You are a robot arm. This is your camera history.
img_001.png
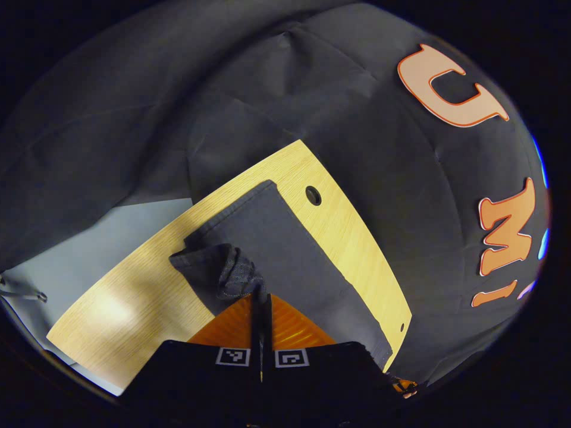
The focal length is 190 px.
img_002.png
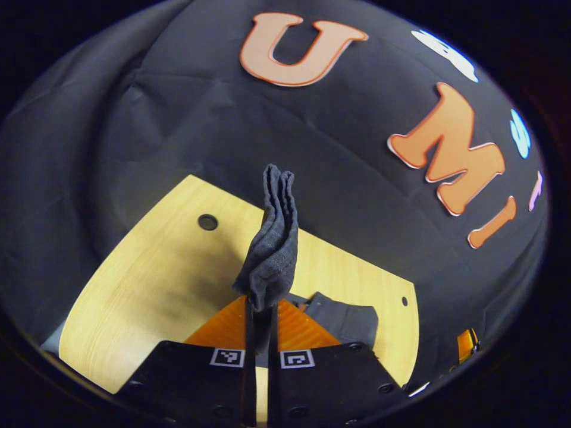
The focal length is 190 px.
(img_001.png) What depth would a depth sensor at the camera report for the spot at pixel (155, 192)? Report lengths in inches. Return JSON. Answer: {"value_in": 29.1}
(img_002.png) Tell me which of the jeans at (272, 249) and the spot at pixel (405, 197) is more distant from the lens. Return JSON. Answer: {"value": "spot at pixel (405, 197)"}
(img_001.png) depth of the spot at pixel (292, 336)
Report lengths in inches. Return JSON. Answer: {"value_in": 3.2}
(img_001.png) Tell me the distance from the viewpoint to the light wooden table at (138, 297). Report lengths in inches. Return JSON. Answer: {"value_in": 6.0}
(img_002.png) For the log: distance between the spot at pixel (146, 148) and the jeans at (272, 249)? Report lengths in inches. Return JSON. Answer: {"value_in": 25.3}
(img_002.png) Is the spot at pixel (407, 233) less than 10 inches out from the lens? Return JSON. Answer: {"value": false}
